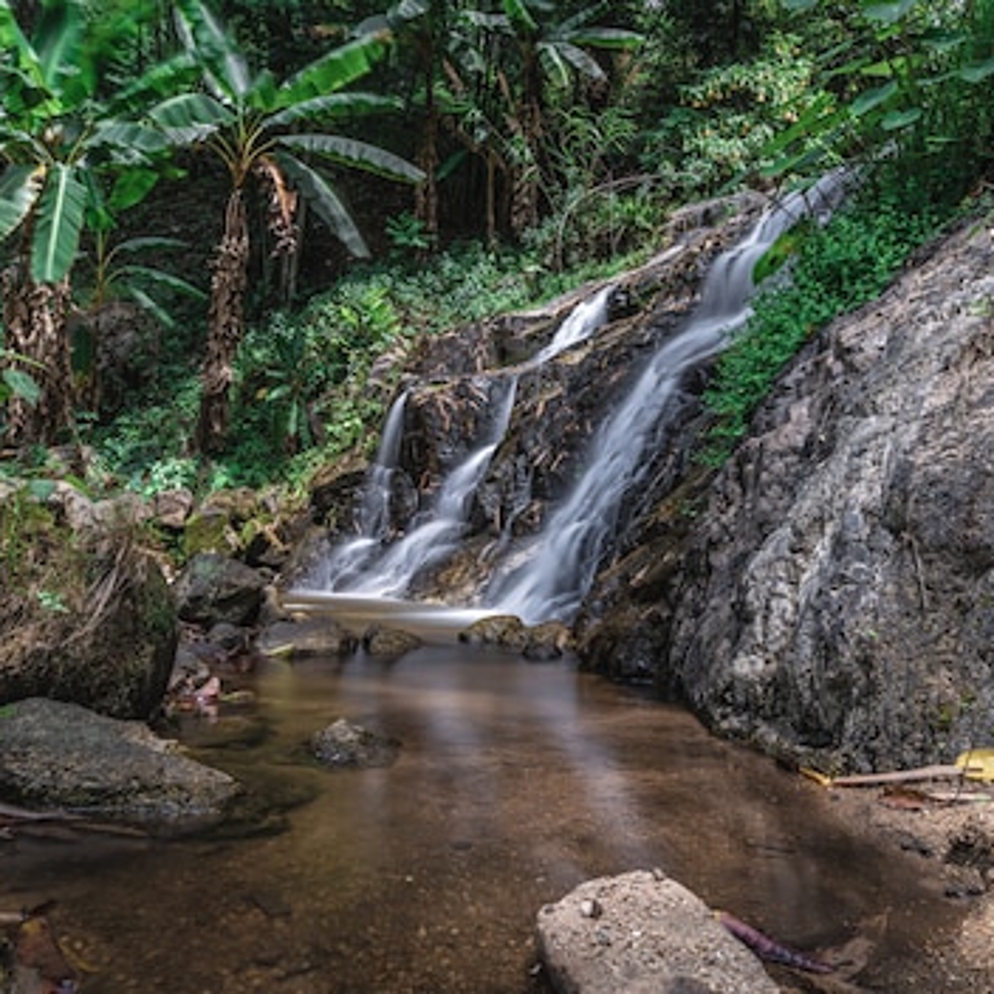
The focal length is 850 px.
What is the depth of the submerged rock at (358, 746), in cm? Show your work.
Endpoints: (312, 735), (395, 755)
Actual size ~ 36.6 cm
Size in pixels = sqrt((395 - 312)**2 + (755 - 735)**2) = 85 px
Depth = focal length * actual size / size in pixels = 850 * 36.6 / 85 = 366.0 cm
